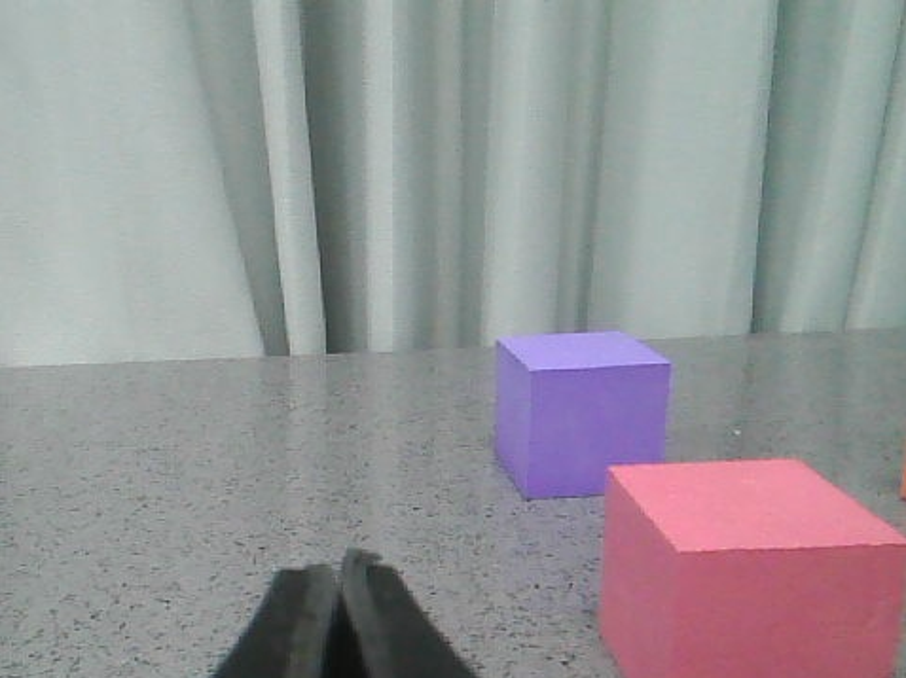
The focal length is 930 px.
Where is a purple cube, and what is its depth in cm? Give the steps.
Location: (579, 410)
Opposite edges: (495, 415), (666, 415)
Size in pixels = 666 − 495 = 171 px
Real size ≈ 7.8 cm
Distance = focal length × real size ÷ size in pixels = 930 × 7.8 ÷ 171 = 42.4 cm
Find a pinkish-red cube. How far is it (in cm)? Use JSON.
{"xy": [749, 597], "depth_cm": 23.7}
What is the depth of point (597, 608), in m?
0.319
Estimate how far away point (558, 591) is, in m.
0.331
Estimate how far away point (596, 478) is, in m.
0.407
